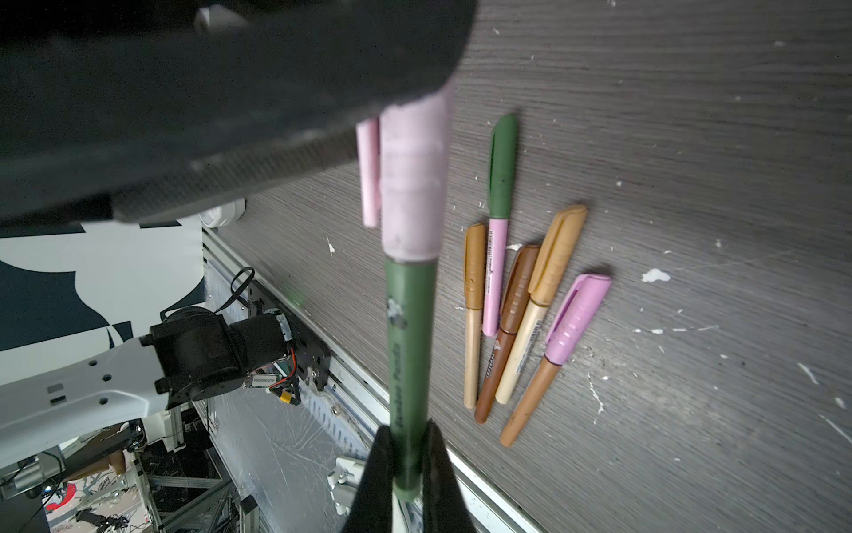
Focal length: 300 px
What is the maximum extent of the pink cap seen at (590, 287)?
a. 5.7 centimetres
b. 10.4 centimetres
c. 18.9 centimetres
d. 34.5 centimetres
a
What depth does the camera see the pink cap seen at (590, 287) at?
a. 16.6 centimetres
b. 30.9 centimetres
a
